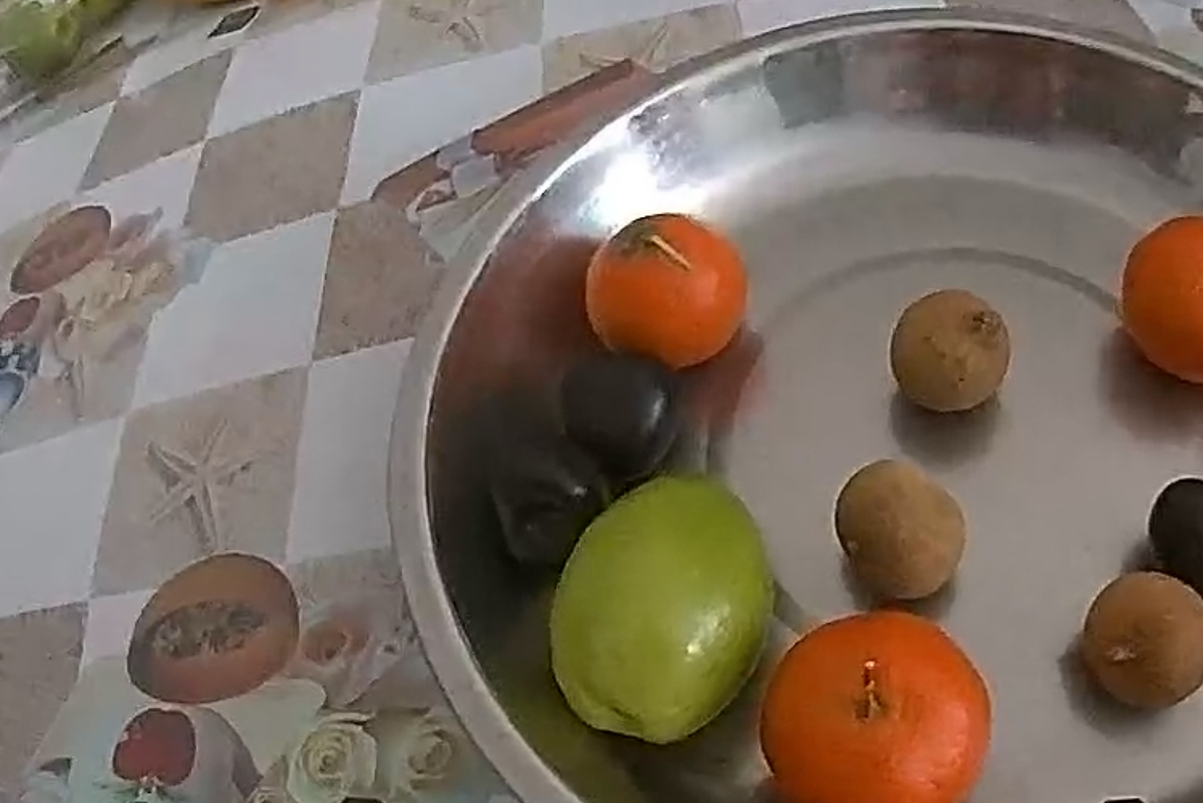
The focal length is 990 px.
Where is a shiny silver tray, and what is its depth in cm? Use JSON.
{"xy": [886, 158], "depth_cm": 24.6}
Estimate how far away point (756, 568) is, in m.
0.179
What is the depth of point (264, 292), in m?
0.265
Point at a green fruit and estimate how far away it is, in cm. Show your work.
Position in the image: (663, 601)
Opposite edges: (620, 733), (705, 478)
Size in the image = √((705 - 620)² + (733 - 478)²) = 269 px
Real size ≈ 4.9 cm
Depth = focal length · real size / size in the image = 990 · 4.9 / 269 = 18.0 cm
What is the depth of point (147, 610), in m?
0.221
